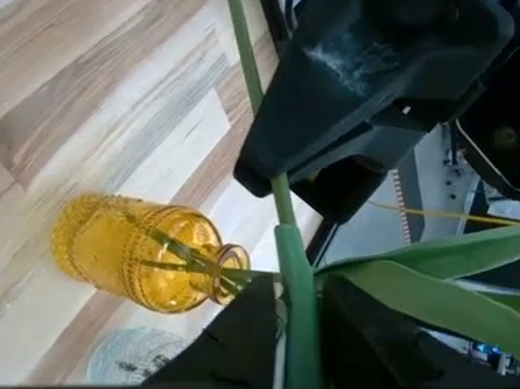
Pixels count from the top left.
Operator: Suppose a hand presses on the camera-view left side of the green leaf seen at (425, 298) and shoves it sideways; will the green leaf go toward the gripper or away from the gripper?
Robot: away from the gripper
Operator: Would telling the robot to swing its gripper leftward in the camera frame send it away from it or toward it, with respect to the yellow vase?
Robot: toward it
Operator: If the image is turned a quarter turn counterclockwise, does the yellow vase end up lower or higher than the green leaf?
Robot: lower
Operator: In a depth image where larger numbers mean farther from the camera, which would have the smaller value, the yellow vase or the green leaf?
Robot: the green leaf
Operator: Sorting by position in the frame with the highest in the image listed first, which of the green leaf or the yellow vase comes first?
Robot: the yellow vase
Operator: If the photo were rotated 90 degrees clockwise, which would be further left: the yellow vase or the green leaf?
Robot: the green leaf
